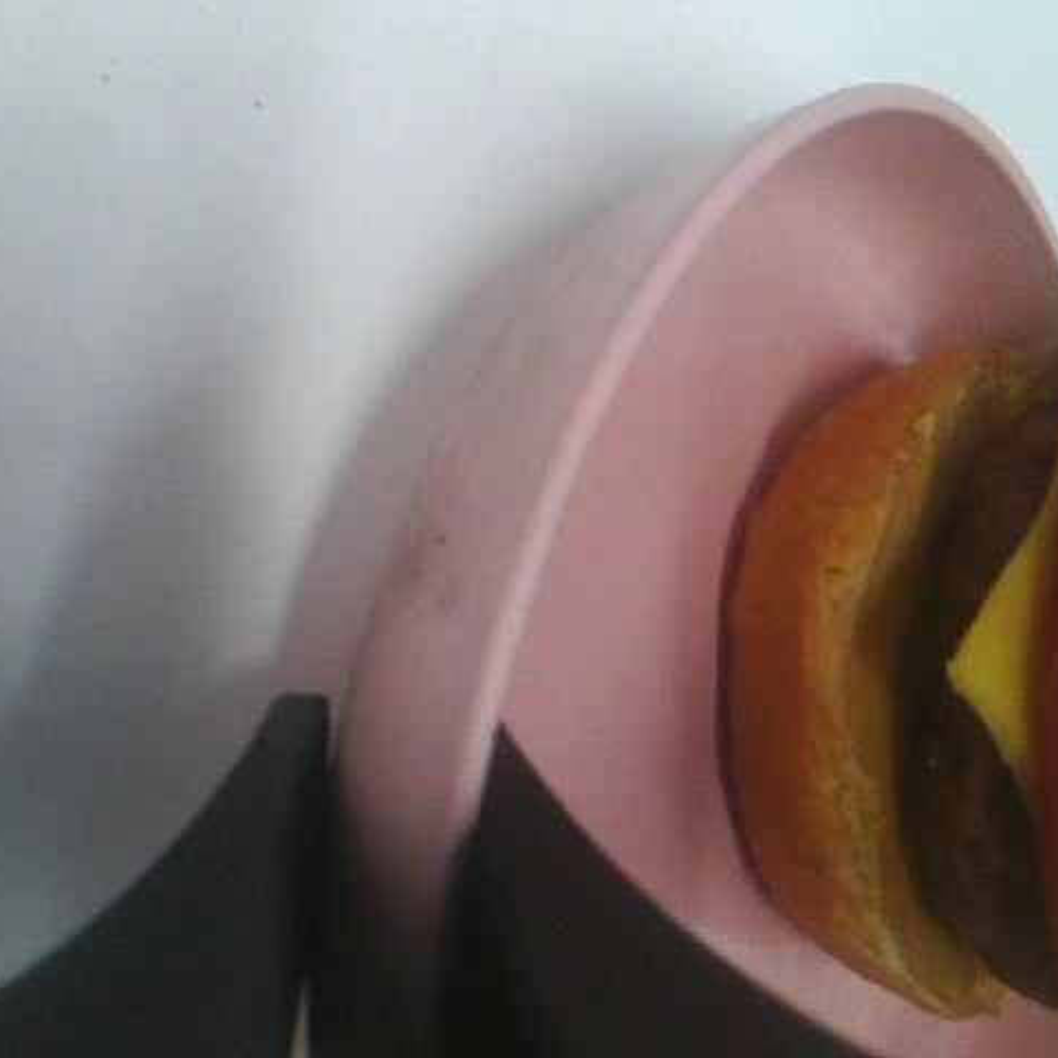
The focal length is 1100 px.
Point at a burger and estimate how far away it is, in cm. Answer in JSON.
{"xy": [907, 596], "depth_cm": 15.7}
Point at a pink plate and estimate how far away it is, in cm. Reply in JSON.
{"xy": [867, 232], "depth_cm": 16.5}
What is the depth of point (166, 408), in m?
0.122
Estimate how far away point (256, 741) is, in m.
0.104
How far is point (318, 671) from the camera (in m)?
0.135
